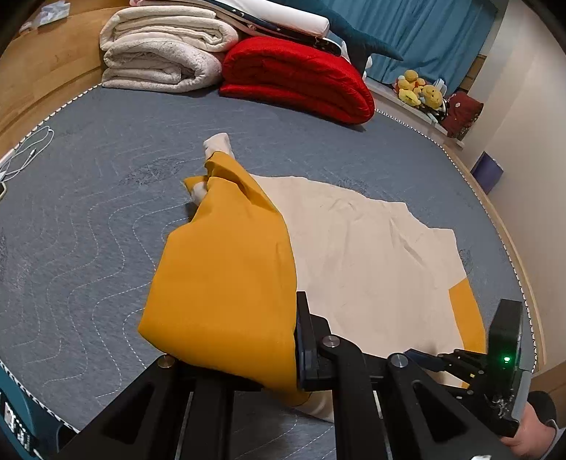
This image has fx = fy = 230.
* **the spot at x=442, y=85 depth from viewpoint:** 121.6 centimetres
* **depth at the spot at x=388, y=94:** 111.8 centimetres
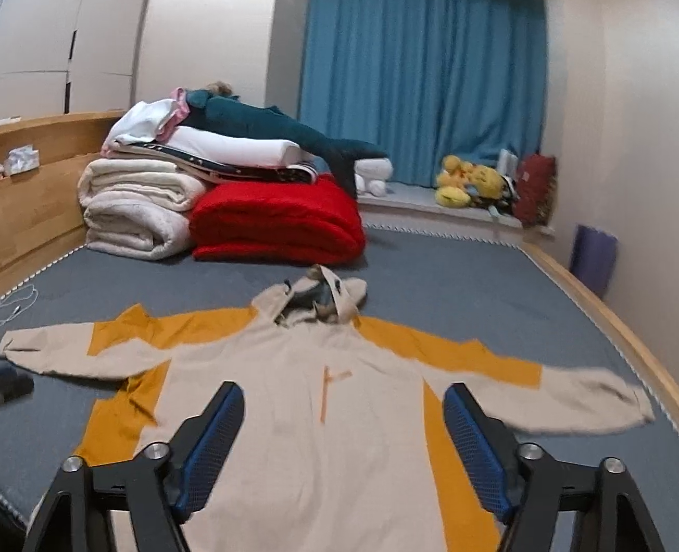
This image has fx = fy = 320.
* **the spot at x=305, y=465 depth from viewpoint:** 37.9 centimetres
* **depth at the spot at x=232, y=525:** 26.8 centimetres
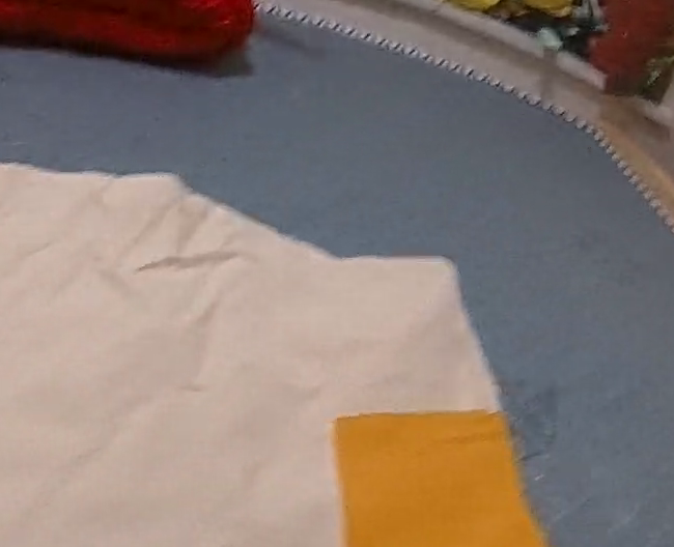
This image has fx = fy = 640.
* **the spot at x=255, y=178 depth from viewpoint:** 62.2 centimetres
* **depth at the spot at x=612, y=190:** 108.3 centimetres
